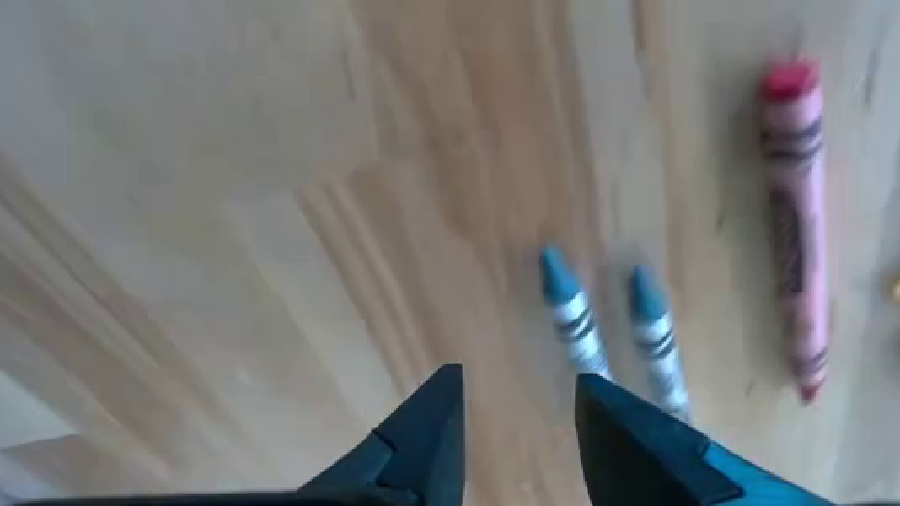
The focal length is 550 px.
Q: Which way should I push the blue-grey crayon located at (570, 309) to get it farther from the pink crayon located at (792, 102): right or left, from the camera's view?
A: left
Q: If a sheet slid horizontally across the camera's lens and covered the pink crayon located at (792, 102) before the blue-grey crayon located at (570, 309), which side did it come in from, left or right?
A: right
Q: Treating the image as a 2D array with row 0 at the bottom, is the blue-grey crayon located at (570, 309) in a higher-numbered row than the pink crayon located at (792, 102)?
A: no
